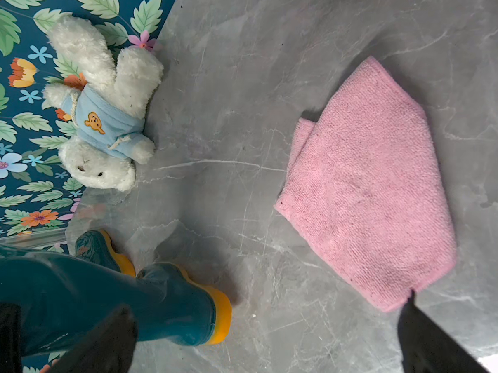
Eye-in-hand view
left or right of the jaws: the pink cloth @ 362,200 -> right
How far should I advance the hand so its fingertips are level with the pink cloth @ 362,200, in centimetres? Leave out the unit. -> 15.1
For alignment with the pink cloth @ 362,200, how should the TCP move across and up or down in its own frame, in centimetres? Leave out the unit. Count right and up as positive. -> 9.5, -5.4
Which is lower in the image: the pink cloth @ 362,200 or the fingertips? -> the fingertips
